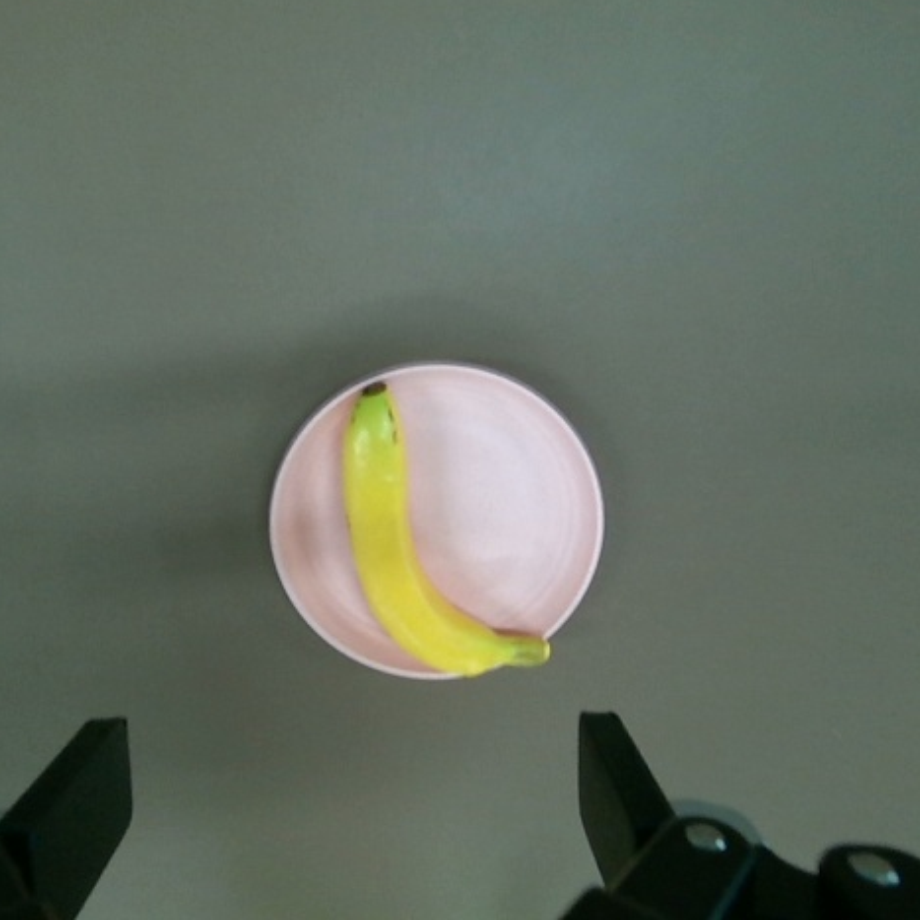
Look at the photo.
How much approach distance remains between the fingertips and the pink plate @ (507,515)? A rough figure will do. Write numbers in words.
Thirty-one centimetres.

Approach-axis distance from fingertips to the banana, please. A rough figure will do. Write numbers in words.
Twenty-nine centimetres.

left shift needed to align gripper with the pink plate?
No.

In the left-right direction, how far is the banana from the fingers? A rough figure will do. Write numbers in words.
Three centimetres right.

